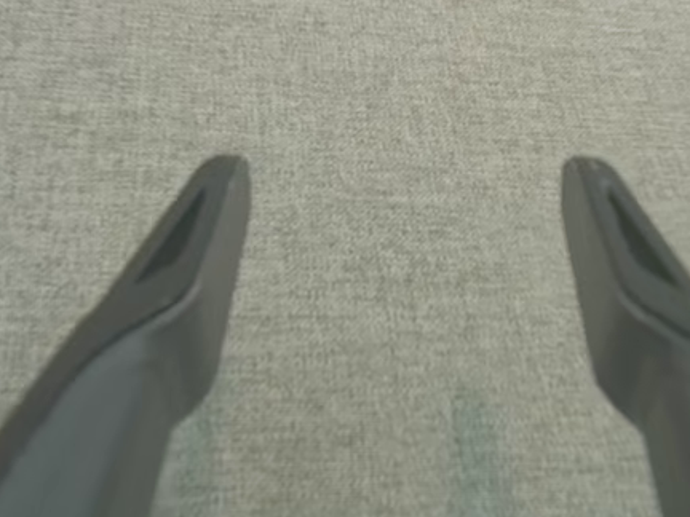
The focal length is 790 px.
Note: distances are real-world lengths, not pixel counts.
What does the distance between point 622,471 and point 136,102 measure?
0.117 m

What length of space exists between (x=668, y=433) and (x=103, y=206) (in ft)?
0.357

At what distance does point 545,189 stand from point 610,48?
0.053 metres

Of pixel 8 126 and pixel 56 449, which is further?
pixel 8 126

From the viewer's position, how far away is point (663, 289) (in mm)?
80

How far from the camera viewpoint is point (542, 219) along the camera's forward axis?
16.3cm

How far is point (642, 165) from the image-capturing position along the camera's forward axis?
0.174 m

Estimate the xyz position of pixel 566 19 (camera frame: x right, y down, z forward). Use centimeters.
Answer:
(5.8, -6.3, 19.5)

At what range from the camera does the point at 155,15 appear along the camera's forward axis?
17.4 centimetres

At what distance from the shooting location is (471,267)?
15.5 centimetres

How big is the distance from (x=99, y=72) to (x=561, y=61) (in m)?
0.109

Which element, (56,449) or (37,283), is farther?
(37,283)

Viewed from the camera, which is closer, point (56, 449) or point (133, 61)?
point (56, 449)

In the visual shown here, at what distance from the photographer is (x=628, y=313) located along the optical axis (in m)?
0.079

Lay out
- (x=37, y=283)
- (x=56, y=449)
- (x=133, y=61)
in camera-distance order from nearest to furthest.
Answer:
1. (x=56, y=449)
2. (x=37, y=283)
3. (x=133, y=61)

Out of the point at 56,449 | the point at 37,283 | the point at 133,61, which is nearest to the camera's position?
the point at 56,449

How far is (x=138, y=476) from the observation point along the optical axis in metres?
0.078

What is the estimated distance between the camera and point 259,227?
0.152 m

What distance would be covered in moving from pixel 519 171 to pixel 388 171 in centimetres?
2.9

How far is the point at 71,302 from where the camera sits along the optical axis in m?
0.139

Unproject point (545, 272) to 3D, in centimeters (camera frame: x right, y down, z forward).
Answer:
(4.0, 0.2, 15.7)

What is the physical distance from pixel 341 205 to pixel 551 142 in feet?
0.174

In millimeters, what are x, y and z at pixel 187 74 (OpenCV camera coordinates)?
(-34, -40, 166)
